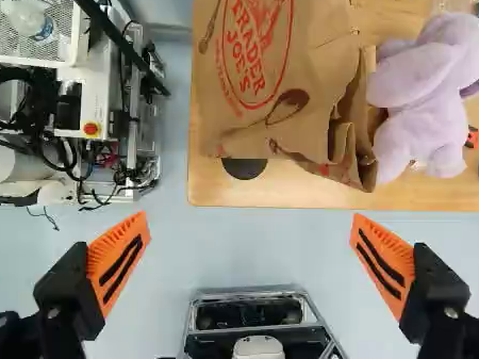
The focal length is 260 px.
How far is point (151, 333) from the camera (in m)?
1.203
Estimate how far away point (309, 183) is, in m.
0.535
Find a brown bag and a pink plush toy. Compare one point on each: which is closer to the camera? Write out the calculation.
Brown bag: at (280, 82), depth ≈ 29.1 cm
Pink plush toy: at (423, 79), depth ≈ 40.6 cm
Comparison: 29.1 < 40.6
Closer to the camera: brown bag
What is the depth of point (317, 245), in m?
1.280
